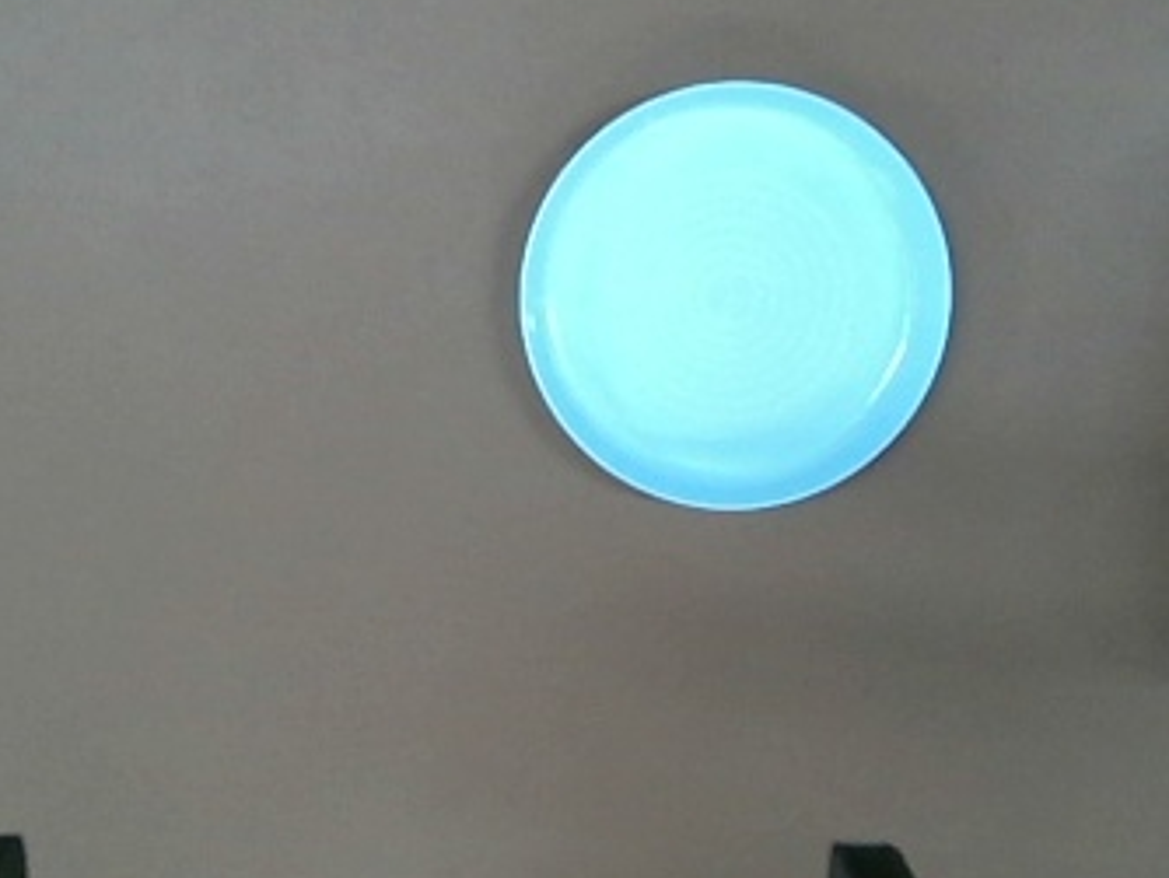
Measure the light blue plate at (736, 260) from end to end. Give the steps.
Actual size ~ 18.6 cm
Opposite edges: (523, 295), (950, 295)
Size in pixels = 950 - 523 = 427 px
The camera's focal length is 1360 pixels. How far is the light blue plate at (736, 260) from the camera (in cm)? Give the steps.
Depth = focal length * actual size / size in pixels = 1360 * 18.6 / 427 = 59.2 cm
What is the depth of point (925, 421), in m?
0.61
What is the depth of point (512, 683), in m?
0.64
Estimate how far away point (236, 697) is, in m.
0.65
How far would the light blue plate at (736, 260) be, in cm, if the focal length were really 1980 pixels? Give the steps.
Depth = focal length * actual size / size in pixels = 1980 * 18.6 / 427 = 86.2 cm
